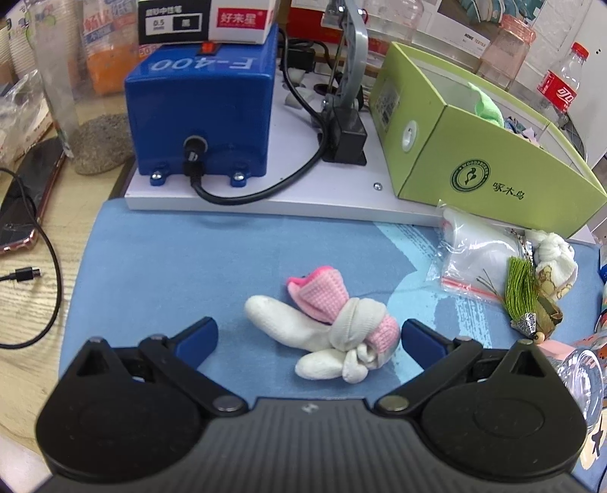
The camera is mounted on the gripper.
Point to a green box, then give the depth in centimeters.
(489, 167), 17.7 centimetres
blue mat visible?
yes
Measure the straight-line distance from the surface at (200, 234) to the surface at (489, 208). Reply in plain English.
23.8 centimetres or so.
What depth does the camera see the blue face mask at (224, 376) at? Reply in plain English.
I don't see a blue face mask.
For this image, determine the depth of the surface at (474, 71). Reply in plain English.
Roughly 27.8 centimetres from the viewpoint.
